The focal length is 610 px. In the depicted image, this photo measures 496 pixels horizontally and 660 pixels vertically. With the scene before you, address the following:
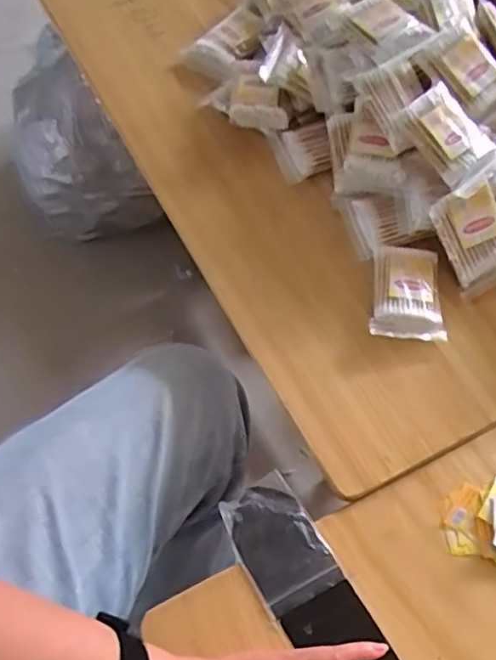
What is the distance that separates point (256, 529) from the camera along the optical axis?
0.455 meters

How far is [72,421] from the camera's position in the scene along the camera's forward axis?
545mm

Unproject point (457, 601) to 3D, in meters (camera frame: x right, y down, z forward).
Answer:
(0.157, 0.203, 0.420)

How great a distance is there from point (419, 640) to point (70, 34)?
37.15 inches

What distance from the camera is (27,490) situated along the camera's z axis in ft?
1.599

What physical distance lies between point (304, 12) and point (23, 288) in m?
1.009

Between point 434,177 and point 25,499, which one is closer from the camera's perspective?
point 25,499

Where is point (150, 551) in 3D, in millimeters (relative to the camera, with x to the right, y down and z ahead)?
(-86, 194, 518)

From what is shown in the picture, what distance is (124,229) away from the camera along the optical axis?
1.289 metres

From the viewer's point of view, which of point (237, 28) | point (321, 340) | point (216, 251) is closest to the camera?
point (321, 340)

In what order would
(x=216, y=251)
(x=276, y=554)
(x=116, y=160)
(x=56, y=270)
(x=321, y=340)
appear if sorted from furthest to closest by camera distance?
(x=56, y=270) > (x=116, y=160) > (x=216, y=251) > (x=321, y=340) > (x=276, y=554)

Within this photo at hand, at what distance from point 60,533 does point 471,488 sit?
33.0 centimetres

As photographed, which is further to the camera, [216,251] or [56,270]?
[56,270]

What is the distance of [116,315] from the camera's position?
129.7 centimetres

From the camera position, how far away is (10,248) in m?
1.405

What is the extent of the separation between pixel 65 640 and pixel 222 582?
0.139 metres

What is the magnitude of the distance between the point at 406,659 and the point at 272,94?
534 mm

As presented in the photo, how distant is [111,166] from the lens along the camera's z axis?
3.950ft

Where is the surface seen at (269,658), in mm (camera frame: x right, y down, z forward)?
(14, 228, 392)

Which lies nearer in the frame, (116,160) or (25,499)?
(25,499)

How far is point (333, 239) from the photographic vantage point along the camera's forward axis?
586mm

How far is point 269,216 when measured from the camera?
624 mm

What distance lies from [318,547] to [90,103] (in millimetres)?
932
